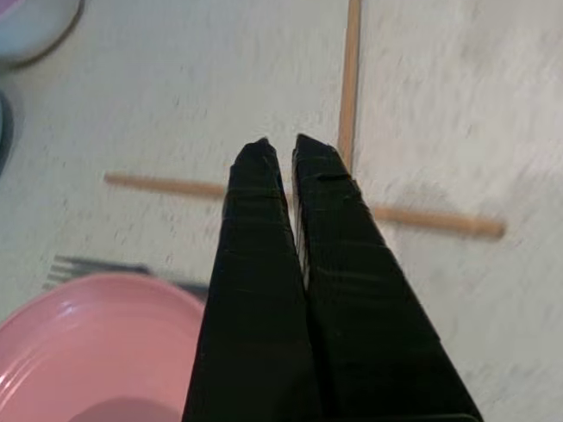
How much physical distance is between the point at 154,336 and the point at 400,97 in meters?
0.185

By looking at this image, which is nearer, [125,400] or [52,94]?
[125,400]

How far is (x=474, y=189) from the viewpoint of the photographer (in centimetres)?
27.3

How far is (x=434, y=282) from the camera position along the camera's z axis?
0.853 feet

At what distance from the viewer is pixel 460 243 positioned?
0.863 ft

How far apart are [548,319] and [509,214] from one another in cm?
4.9

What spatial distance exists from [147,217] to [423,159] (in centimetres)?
17.0

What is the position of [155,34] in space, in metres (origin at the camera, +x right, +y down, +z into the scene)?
(-0.103, -0.143, 0.438)

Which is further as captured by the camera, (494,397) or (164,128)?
(164,128)

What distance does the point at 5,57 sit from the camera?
481mm

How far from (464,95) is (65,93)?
0.319 meters

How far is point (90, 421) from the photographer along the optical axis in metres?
0.288

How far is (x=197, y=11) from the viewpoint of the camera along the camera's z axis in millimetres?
427

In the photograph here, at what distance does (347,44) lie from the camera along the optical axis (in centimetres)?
34.5

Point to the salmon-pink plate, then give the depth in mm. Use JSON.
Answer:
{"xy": [91, 346], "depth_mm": 304}

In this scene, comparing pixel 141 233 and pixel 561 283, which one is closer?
pixel 561 283

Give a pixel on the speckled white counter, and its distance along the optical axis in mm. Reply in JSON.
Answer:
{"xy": [169, 60], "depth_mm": 414}

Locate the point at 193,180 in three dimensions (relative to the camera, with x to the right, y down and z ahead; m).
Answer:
(-0.056, -0.020, 0.347)

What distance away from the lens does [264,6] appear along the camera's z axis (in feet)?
1.295
